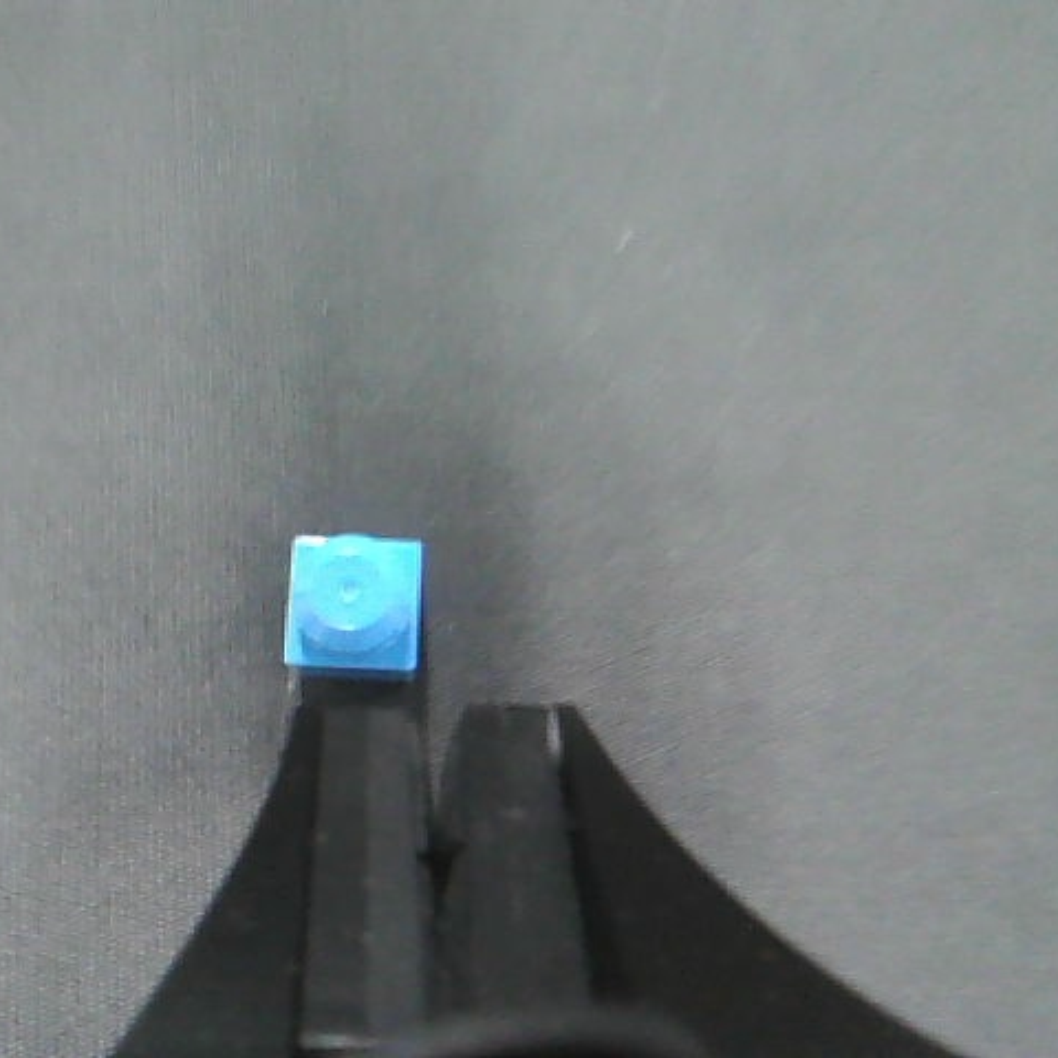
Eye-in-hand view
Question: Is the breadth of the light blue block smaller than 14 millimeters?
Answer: Nope.

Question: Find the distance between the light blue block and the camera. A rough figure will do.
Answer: 247 millimeters.

